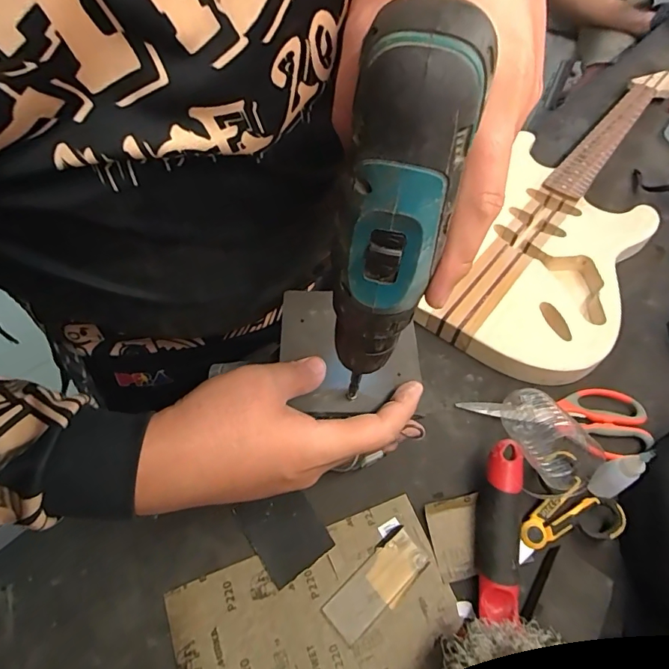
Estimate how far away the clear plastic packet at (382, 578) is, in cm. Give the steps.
Edge pixels: (415, 544), (336, 630)
Physical size ≈ 10.1 cm
Apparent size = √((415 − 336)² + (630 − 544)²) = 117 px
Focal length ≈ 460 px
Depth = focal length × physical size / apparent size = 460 × 10.1 / 117 = 39.7 cm
